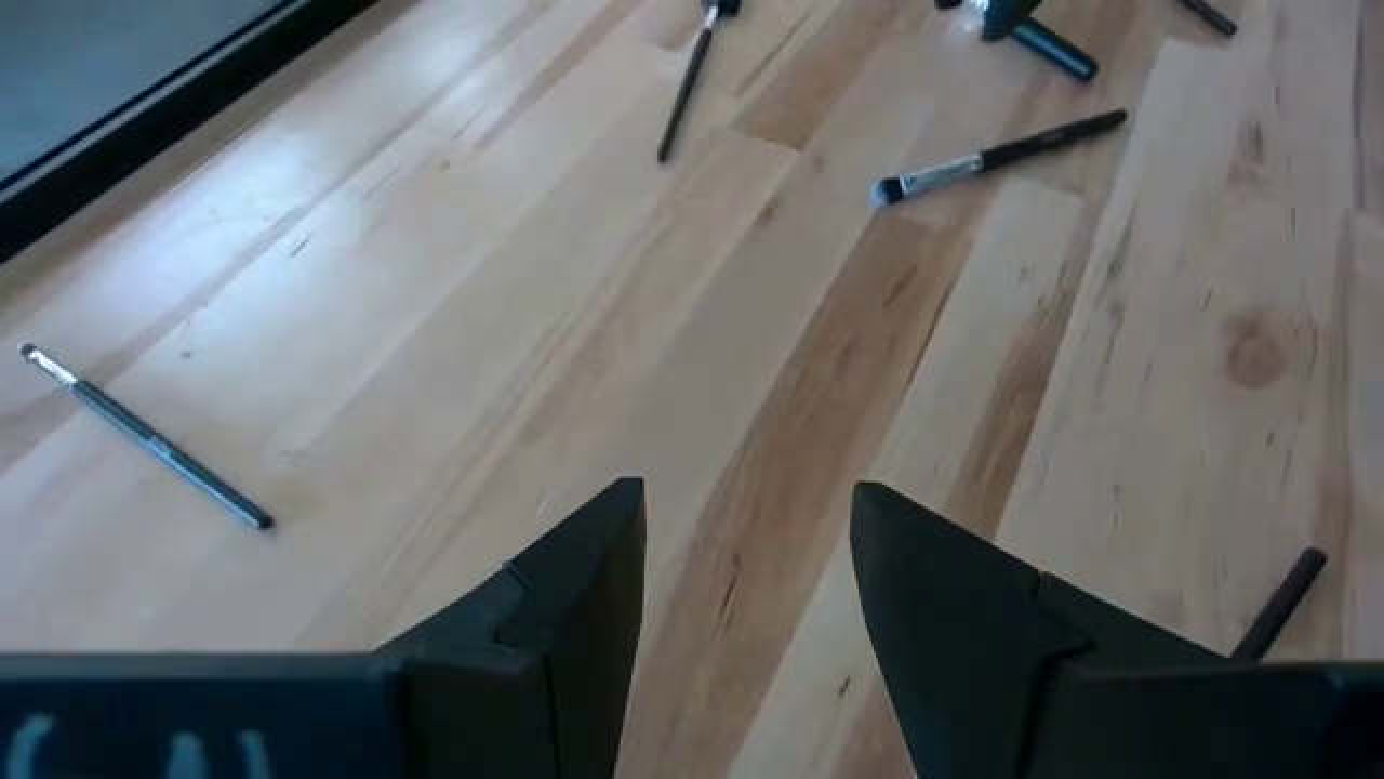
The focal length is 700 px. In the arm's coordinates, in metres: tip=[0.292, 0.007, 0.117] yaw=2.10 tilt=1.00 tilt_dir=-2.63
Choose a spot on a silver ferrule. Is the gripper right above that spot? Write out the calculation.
Silver ferrule: pixel (935, 176)
Spot straight below the gripper: (722, 703)
Offset right in the picture ~ 0.098 m
Offset up in the picture ~ 0.216 m
Picture right, in the arm's axes = (cos(yaw), sin(yaw)) = (cos(2.10), sin(2.10)) = (-0.505, 0.863)
Picture up, in the arm's axes = (-sin(yaw), cos(yaw)) = (-0.863, -0.505)
Move = offset right * picture right + offset up * picture up = 0.098 * (-0.505, 0.863) + 0.216 * (-0.863, -0.505) = (-0.236, -0.025) m
New position = tip + move = (0.292, 0.007) + (-0.236, -0.025) = (0.056, -0.018) m
Distance to move = sqrt((-0.236)**2 + (-0.025)**2) = 0.237 m
Lined up (within 0.02 m)? 0.237 >= 0.02, so no
